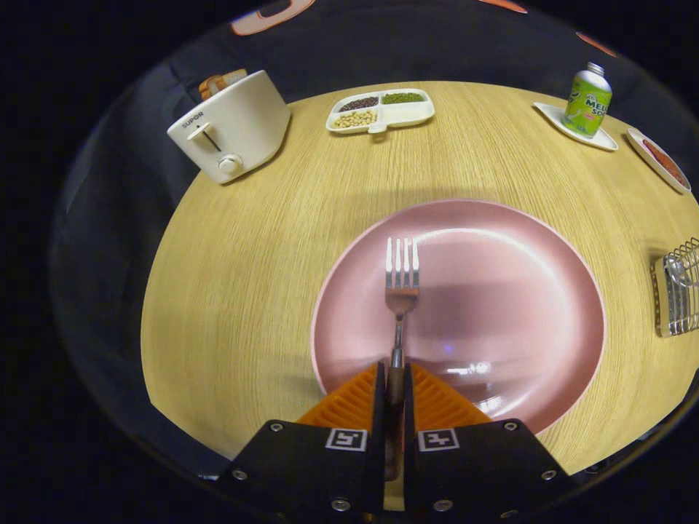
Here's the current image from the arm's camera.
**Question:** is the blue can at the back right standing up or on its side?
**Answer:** It's standing up, but it's green, not blue

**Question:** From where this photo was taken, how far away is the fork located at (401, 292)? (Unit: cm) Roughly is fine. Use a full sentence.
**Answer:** Along the camera's viewing axis, the fork located at (401, 292) is 17cm out.

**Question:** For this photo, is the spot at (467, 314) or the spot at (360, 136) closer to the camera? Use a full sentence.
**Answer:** Between the spot at (467, 314) and the spot at (360, 136), the lens is nearest to the spot at (467, 314).

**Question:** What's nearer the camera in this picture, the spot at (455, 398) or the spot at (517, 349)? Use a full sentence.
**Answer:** Looking at the spot at (455, 398) and the spot at (517, 349), the camera sits closer to the spot at (455, 398).

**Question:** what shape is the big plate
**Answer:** Round

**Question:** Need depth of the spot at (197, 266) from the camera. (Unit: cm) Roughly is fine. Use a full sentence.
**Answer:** The camera is separated from the spot at (197, 266) by 28cm.

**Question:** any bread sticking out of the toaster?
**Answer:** Yes, at the top

